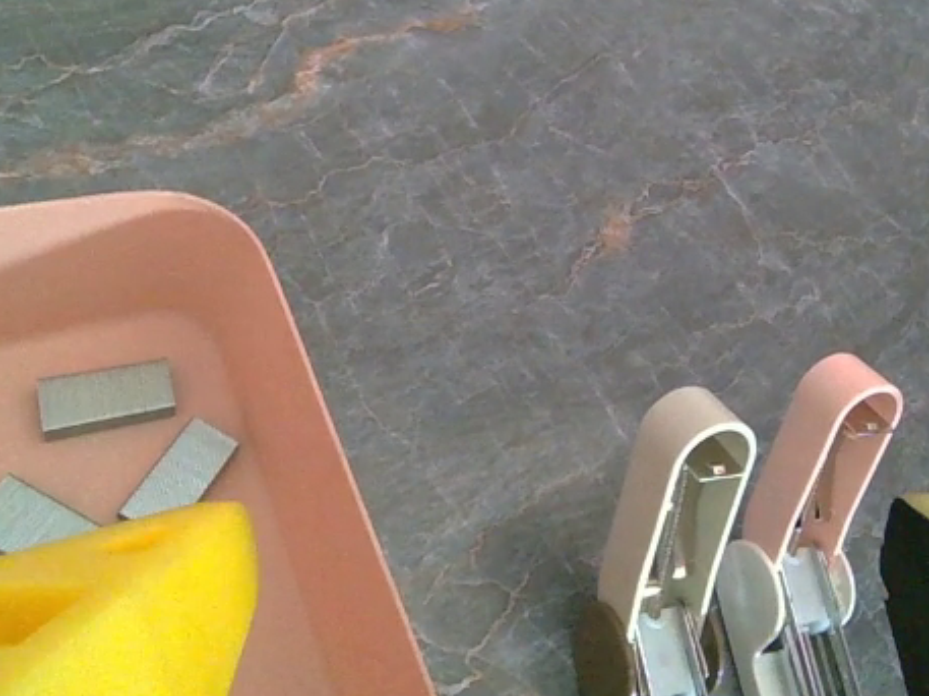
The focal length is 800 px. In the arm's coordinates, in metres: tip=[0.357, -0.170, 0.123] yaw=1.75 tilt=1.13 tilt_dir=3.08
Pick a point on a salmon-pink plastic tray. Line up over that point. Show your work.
Salmon-pink plastic tray: pixel (53, 287)
Going straight down, the gripper lands at: (403, 638)
Error right in the picture ≈ -0.080 m
Error up in the picture ≈ 0.067 m
Picture right, in the arm's axes = (cos(yaw), sin(yaw)) = (cos(1.75), sin(1.75)) = (-0.178, 0.984)
Picture up, in the arm's axes = (-sin(yaw), cos(yaw)) = (-0.984, -0.178)
Move = error right * picture right + error up * picture up = -0.080 * (-0.178, 0.984) + 0.067 * (-0.984, -0.178) = (-0.052, -0.091) m
Goal = tip + move = (0.357, -0.170) + (-0.052, -0.091) = (0.305, -0.261) m
Distance to move = sqrt((-0.052)^2 + (-0.091)^2) = 0.105 m
Lined up already (within 0.02 m)? 0.105 >= 0.02, so no
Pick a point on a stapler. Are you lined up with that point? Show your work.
Stapler: pixel (645, 658)
Going straight down, the gripper lands at: (403, 638)
Error right in the picture ≈ 0.062 m
Error up in the picture ≈ 0.003 m
Picture right, in the arm's axes = (cos(yaw), sin(yaw)) = (cos(1.75), sin(1.75)) = (-0.178, 0.984)
Picture up, in the arm's axes = (-sin(yaw), cos(yaw)) = (-0.984, -0.178)
Move = error right * picture right + error up * picture up = 0.062 * (-0.178, 0.984) + 0.003 * (-0.984, -0.178) = (-0.014, 0.060) m
Goal = tip + move = (0.357, -0.170) + (-0.014, 0.060) = (0.343, -0.110) m
Distance to move = sqrt((-0.014)^2 + 0.060^2) = 0.062 m
Lined up (within 0.02 m)? 0.062 >= 0.02, so no
